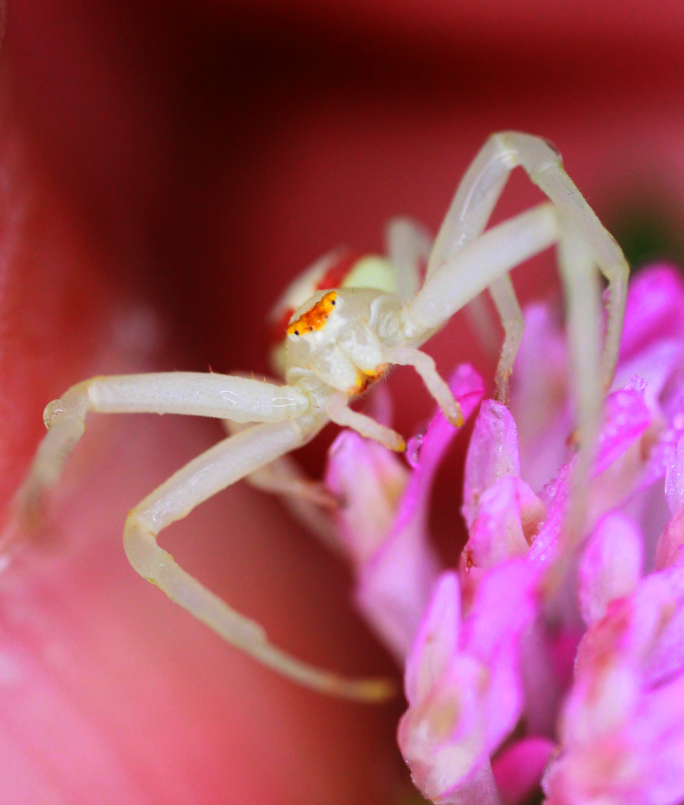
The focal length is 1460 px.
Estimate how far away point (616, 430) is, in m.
0.033
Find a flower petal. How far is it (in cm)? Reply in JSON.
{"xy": [609, 565], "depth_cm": 3.2}
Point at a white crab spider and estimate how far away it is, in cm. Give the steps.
Location: (356, 359)
Endpoints: (124, 533), (587, 205)
Size in the image = √((587 - 124)² + (533 - 205)²) = 567 px
Physical size ≈ 1.5 cm
Distance = focal length · physical size / size in the image = 1460 · 1.5 / 567 = 3.9 cm
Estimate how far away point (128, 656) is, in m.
0.039
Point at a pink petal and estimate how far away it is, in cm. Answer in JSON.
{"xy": [406, 536], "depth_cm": 3.8}
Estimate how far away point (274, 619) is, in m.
0.043
